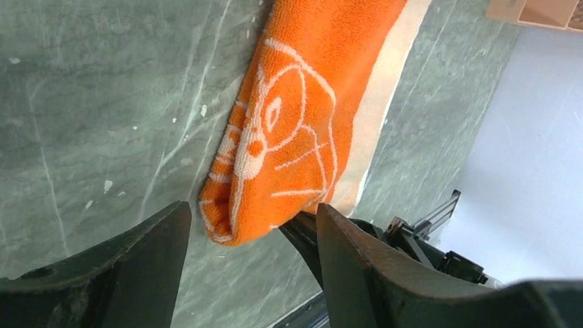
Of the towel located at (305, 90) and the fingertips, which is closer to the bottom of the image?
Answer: The fingertips
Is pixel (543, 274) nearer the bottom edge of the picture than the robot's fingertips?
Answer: Yes
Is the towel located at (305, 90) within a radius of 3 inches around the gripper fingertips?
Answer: No
